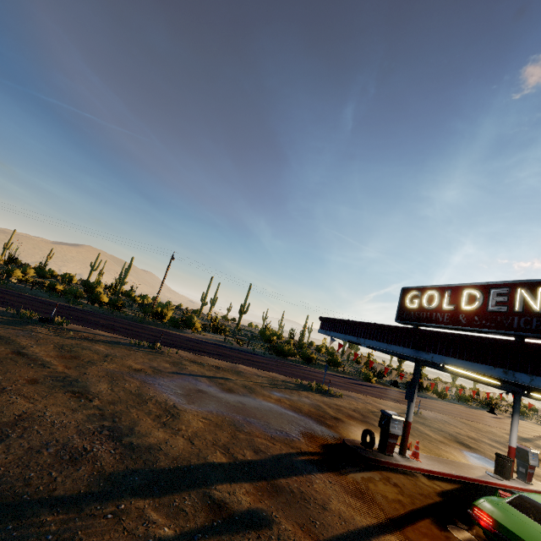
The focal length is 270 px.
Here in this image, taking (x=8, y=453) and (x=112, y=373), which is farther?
(x=112, y=373)

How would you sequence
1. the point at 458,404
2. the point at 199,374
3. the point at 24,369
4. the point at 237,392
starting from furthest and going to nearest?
the point at 458,404 > the point at 199,374 > the point at 237,392 > the point at 24,369

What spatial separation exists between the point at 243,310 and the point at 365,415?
4070 cm

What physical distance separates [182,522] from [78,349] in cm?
1109

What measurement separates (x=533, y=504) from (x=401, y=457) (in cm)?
459

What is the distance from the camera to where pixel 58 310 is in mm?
20578

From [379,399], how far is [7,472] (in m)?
23.9

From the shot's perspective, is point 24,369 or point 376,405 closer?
point 24,369

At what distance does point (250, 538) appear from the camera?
487 centimetres

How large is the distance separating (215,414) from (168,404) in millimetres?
1719

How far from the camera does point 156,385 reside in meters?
11.3

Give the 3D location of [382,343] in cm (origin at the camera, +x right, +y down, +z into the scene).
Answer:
(369, 241, 891)

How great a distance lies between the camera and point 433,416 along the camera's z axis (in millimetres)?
22531

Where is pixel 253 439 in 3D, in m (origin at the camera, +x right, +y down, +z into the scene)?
(-0.57, 5.54, 8.89)

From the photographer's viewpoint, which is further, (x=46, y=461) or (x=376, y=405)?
(x=376, y=405)

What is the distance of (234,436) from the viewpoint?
872cm

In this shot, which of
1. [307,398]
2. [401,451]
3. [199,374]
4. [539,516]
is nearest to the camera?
[539,516]

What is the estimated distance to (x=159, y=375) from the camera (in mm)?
12586

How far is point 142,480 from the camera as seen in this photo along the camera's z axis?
5.53m

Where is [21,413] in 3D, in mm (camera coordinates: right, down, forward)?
(-6104, 3513, 6633)

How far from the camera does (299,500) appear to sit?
6.40m

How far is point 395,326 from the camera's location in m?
8.53

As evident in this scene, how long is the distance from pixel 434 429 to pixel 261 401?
522 inches
